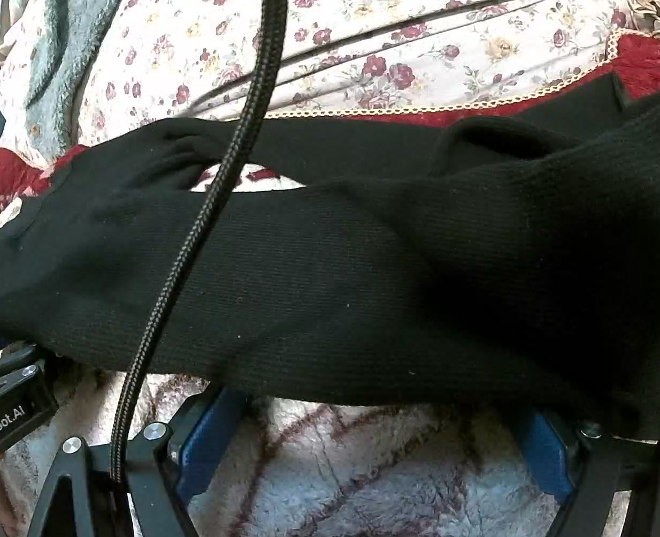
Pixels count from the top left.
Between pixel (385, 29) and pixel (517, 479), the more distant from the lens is pixel (385, 29).
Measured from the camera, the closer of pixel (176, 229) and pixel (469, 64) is pixel (176, 229).
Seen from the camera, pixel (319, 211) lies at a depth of 15.0 centimeters.
